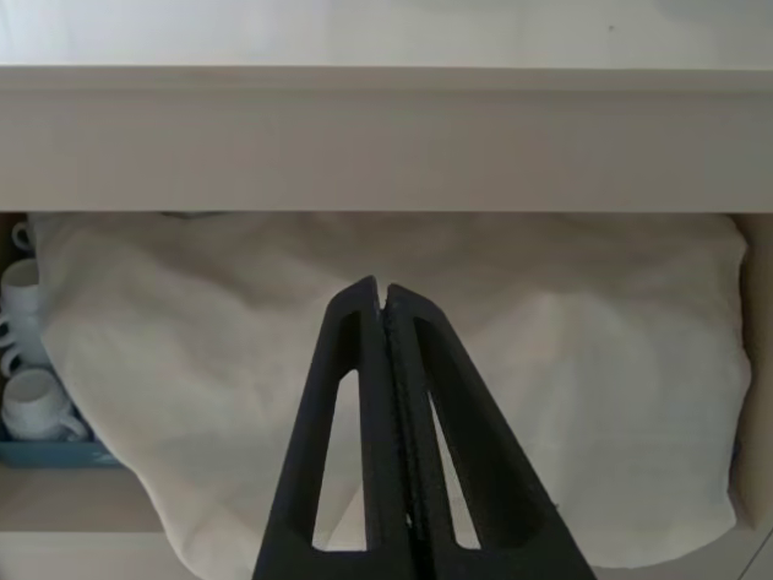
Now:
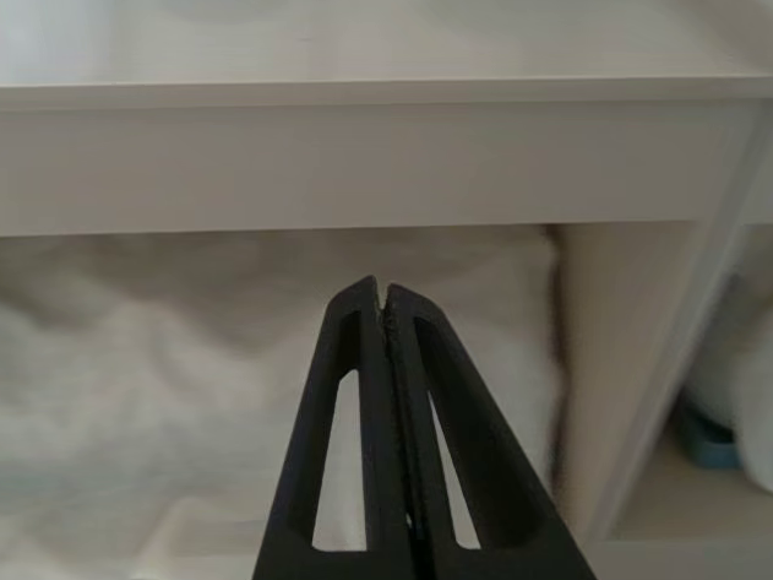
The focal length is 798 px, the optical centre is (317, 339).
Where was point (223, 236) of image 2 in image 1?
[419, 222]
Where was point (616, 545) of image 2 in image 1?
out of view
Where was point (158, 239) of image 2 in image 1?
[359, 224]
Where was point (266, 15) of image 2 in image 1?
[553, 4]
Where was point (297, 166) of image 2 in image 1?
[594, 149]
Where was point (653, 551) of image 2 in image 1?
out of view
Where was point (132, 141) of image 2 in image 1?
[446, 120]
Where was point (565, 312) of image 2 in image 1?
[754, 306]
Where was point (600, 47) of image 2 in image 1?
out of view
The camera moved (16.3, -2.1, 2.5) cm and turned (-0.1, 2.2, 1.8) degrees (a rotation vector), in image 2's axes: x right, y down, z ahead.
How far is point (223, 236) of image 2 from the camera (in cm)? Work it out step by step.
Match in image 1: (419, 222)
Lens distortion: small
Corrected for the turn = (419, 222) rotated by (0.1, -2.2, -1.8) degrees = (384, 218)
Disparity in x = 384 − 223 = 161 px
Pixels from centre = 384 − 317 = 67 px
Depth = (focal length × move right − pixels from centre × move ahead) ÷ disparity = (798 × 16.3 − 67 × 2.5) ÷ 161 = (13007.4 − 167.5) ÷ 161 = 12839.9 ÷ 161 = 79.8 cm
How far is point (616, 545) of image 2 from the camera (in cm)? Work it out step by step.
Match in image 1: out of view, so can't triangulate
Depth ≈ 79.7 cm
